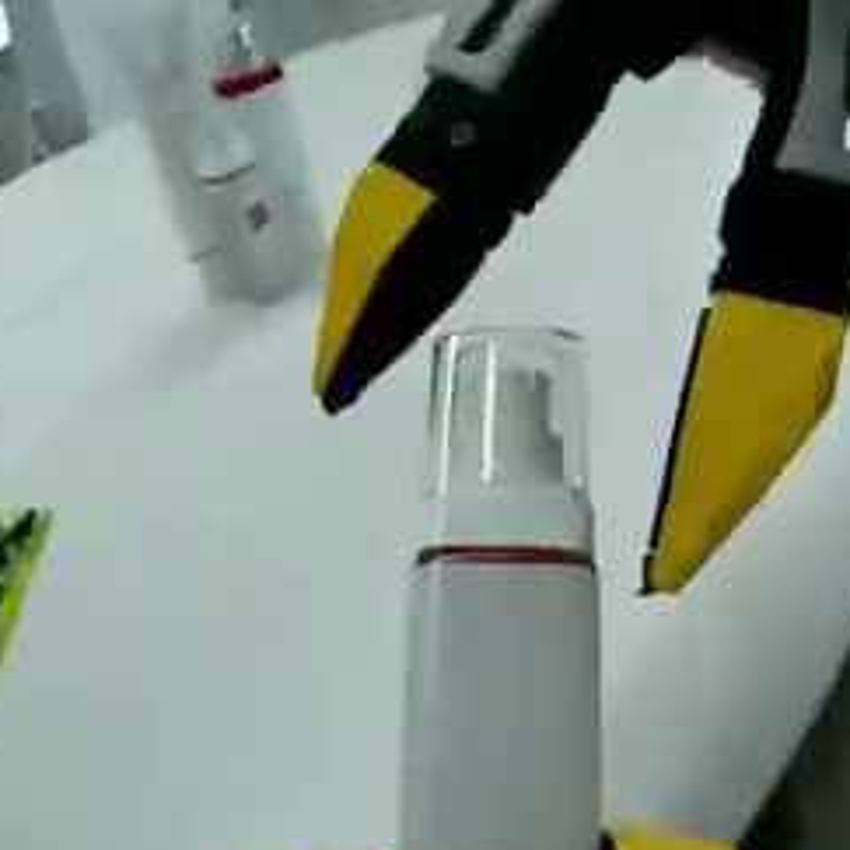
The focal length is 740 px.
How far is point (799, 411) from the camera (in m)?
0.100
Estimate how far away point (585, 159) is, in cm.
52.2
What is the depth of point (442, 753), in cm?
9.5
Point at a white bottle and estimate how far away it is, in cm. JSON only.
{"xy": [505, 627], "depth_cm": 10.1}
